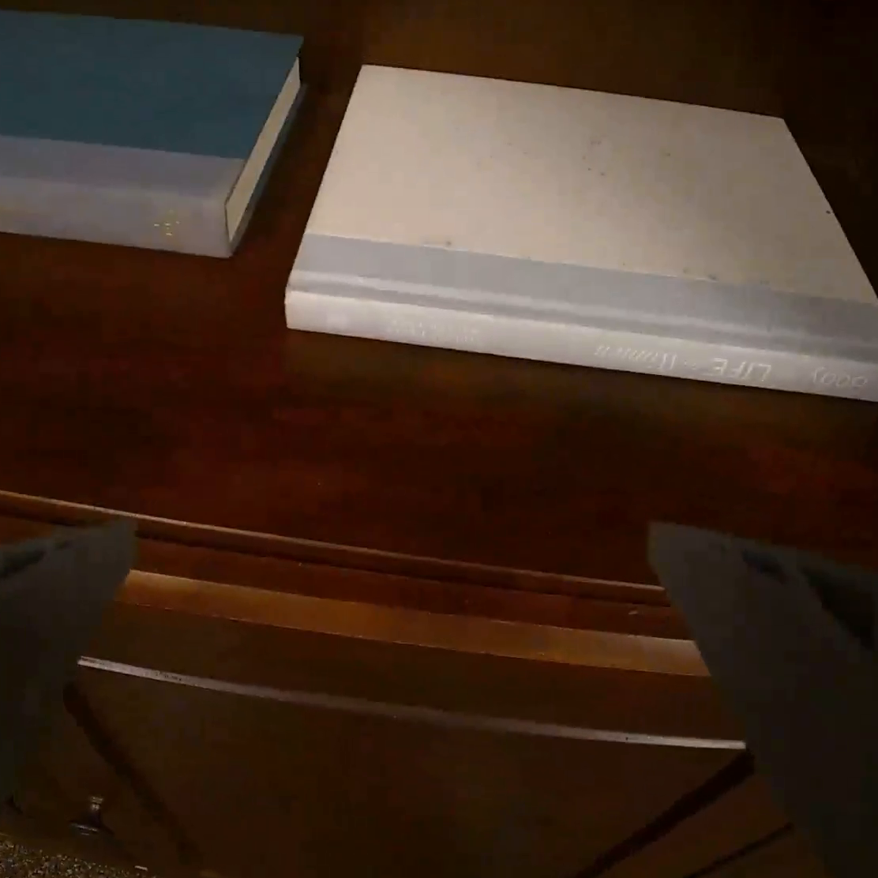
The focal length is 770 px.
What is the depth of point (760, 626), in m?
0.086
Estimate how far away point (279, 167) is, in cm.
37.8
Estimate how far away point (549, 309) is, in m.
0.284
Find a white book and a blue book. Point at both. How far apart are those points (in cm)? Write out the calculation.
White book: pixel (590, 228), depth ≈ 32.2 cm
Blue book: pixel (43, 125), depth ≈ 33.8 cm
Gap in the image plane ≈ 24.7 cm
Depth gap = 33.8 - 32.2 = 1.6 cm
Total distance = √(gap in the image plane² + depth gap²) = √(24.7² + 1.6²) = 24.8 cm
